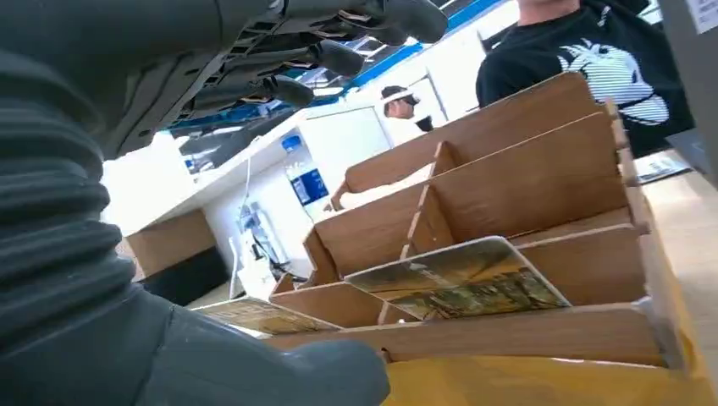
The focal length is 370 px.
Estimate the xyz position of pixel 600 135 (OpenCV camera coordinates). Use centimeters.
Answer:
(13.6, -3.9, 20.4)

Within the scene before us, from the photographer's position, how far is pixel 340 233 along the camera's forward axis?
0.278m

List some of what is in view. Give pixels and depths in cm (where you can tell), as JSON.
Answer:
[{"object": "card", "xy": [461, 278]}, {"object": "box", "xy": [525, 169], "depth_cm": 22.4}]

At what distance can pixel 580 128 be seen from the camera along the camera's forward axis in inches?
8.11

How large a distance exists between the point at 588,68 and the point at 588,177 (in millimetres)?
591

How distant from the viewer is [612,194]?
0.213 m

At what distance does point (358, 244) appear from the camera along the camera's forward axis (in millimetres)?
276

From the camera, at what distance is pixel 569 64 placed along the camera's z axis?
2.211 feet

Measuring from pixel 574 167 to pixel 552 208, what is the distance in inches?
1.09

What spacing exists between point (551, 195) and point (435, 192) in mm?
70

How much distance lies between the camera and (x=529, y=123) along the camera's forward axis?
0.250 metres

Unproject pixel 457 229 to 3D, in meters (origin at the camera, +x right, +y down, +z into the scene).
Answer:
(0.068, 0.016, 0.250)

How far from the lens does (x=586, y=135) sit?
8.13 inches

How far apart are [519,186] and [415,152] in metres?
0.086

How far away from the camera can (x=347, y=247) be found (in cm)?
28.0
